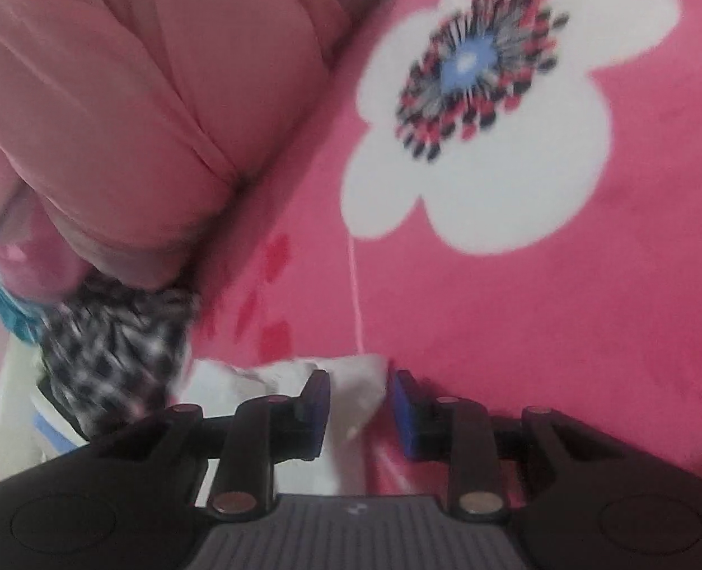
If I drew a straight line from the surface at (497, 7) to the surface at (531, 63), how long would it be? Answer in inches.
approximately 2.9 in
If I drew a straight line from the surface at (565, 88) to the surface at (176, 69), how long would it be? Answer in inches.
approximately 12.7 in
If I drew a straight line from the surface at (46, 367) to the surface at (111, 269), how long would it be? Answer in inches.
approximately 10.6 in
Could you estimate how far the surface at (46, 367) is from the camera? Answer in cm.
approximately 57.7 cm
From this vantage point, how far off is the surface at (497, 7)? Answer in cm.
approximately 21.2 cm
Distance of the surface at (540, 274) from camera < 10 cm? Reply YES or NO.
NO
